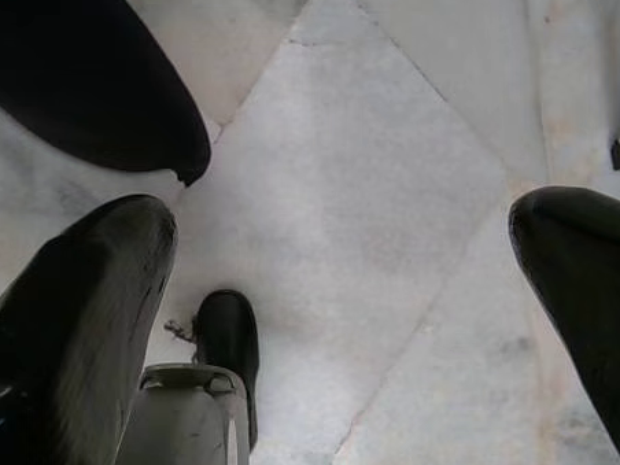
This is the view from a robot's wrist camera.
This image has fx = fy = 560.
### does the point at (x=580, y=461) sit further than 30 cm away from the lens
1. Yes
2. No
1. Yes

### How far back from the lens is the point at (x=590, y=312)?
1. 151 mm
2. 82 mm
2. 82 mm

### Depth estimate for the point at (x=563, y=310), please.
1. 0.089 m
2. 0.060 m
1. 0.089 m

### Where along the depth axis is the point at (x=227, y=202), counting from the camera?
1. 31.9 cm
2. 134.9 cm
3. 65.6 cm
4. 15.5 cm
3. 65.6 cm

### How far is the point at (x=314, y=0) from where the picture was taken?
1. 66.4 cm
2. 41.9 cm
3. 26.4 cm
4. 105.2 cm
1. 66.4 cm

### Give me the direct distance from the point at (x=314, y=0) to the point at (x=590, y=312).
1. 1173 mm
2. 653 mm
2. 653 mm

